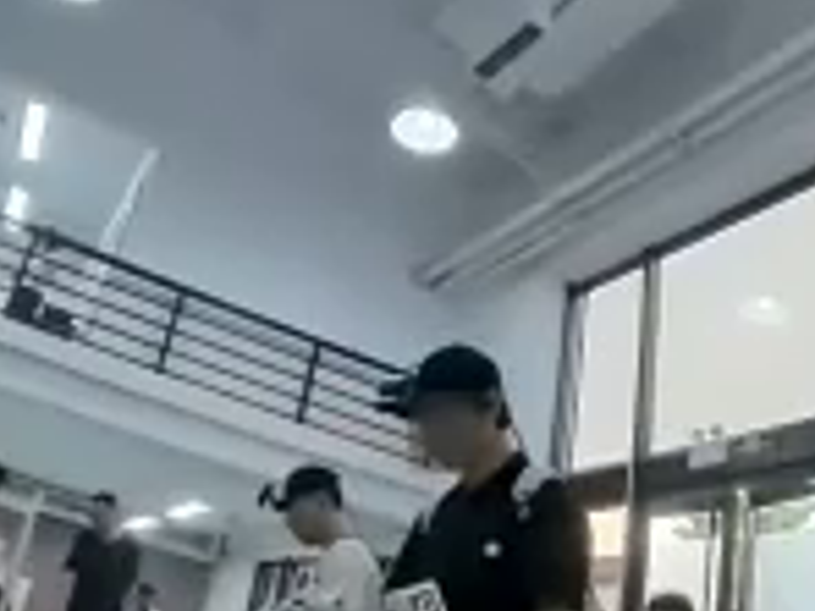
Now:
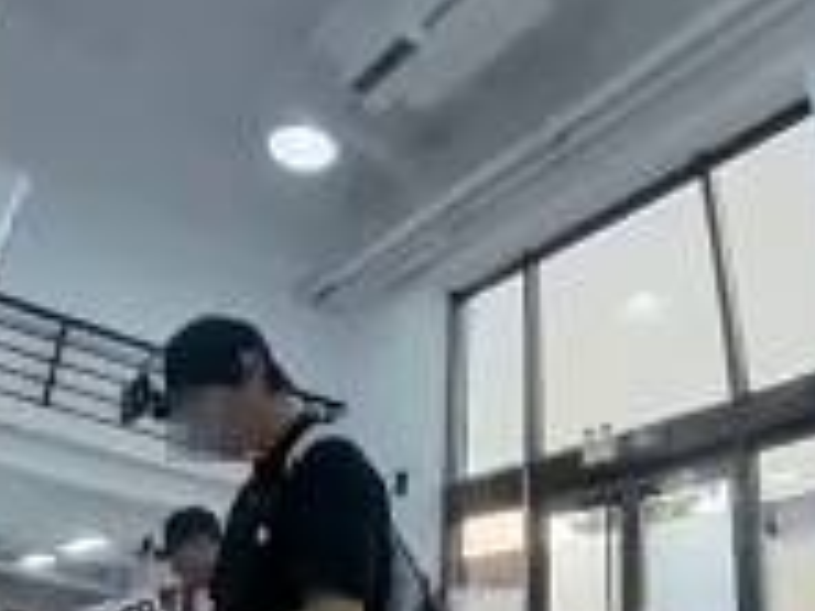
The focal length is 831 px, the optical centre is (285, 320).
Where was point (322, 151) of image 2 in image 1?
[444, 134]
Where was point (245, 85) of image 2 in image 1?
[368, 66]
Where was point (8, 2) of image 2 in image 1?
out of view
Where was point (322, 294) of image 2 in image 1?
[438, 278]
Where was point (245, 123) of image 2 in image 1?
[367, 104]
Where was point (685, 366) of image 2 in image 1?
[802, 372]
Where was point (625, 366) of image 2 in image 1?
[740, 369]
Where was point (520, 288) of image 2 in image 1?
[639, 284]
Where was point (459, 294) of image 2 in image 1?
[577, 286]
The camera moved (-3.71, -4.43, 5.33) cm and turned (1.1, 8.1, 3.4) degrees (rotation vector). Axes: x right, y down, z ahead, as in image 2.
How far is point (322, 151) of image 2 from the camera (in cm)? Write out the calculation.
In image 1: (444, 134)
Lens distortion: small
With the camera's turn undone = (444, 134) rotated by (-1.1, -8.1, -3.4) degrees = (314, 148)
Parallax in x = 314 - 322 = -8 px, too small to triangulate
Estimated depth ≈ 609.8 cm
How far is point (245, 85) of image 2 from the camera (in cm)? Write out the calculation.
In image 1: (368, 66)
Lens distortion: small
With the camera's turn undone = (368, 66) rotated by (-1.1, -8.1, -3.4) degrees = (236, 83)
Parallax in x = 236 - 245 = -9 px, too small to triangulate
Estimated depth ≈ 659.3 cm
